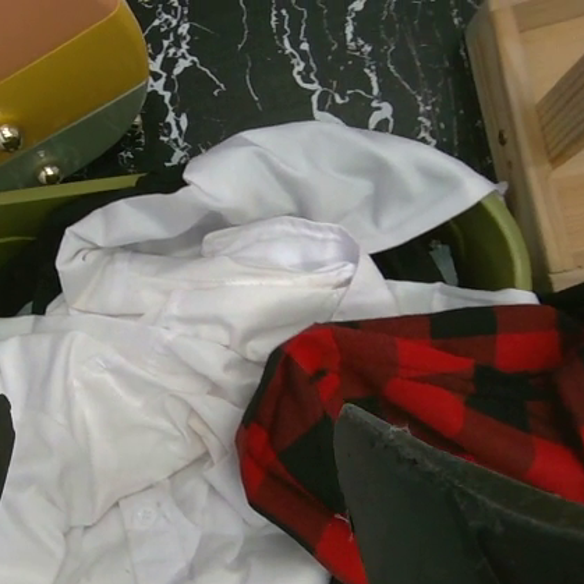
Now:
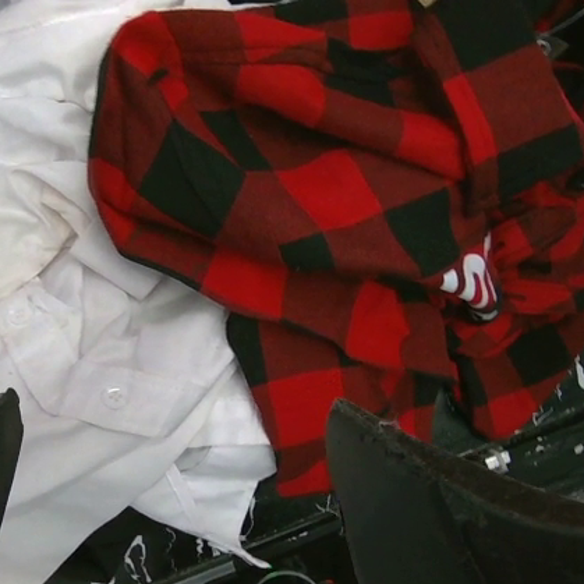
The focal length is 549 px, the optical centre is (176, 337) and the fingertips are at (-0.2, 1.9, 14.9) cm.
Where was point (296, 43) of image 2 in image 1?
[446, 371]
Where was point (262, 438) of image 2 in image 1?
out of view
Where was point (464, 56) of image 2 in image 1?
out of view
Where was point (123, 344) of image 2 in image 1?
[232, 577]
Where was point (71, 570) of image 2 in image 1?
out of view
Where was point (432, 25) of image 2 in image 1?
[578, 371]
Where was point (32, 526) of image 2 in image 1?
out of view
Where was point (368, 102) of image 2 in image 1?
[504, 425]
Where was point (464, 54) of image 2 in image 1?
out of view
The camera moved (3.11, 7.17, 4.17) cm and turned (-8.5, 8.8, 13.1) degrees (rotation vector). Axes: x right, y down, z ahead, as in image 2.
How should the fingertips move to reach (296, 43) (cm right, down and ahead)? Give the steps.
In image 1: (446, 371)
Lens distortion: small
Without the rotation = (446, 371) rotated by (8.5, -8.8, -13.1) degrees = (342, 241)
Parallax in y = 241 − 43 = 198 px
Pixels from centre = 241 − 337 = -96 px
Depth = (focal length × move down − pixels from centre × move ahead) / parallax = (549 × 7.17 − (-96) × 4.17) / 198 = (3936.33 − (-400.32)) / 198 = 4336.65 / 198 = 21.9 cm
Right of the camera ≈ 4.8 cm
Down from the camera ≈ -11.9 cm
From the fingertips = (right, down, depth) − fingertips = (4.8, -11.9, 21.9) − (-0.2, 1.9, 14.9) = (5.0, -13.8, 7.0) cm
Between the fingers? no
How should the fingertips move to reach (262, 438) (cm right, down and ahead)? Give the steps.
In image 1: out of view, so can't triangulate
Depth by eye ≈ 26.8 cm
Right of the camera = (x − centre x) × depth / focal length = (262 − 176) × 26.8 / 549 = 4.2 cm
Down from the camera = (y − centre y) × depth / focal length = (438 − 337) × 26.8 / 549 = 4.9 cm
From the fingertips = (right, down, depth) − fingertips = (4.2, 4.9, 26.8) − (-0.2, 1.9, 14.9) = (4.4, 3.0, 11.9) cm
Between the fingers? no
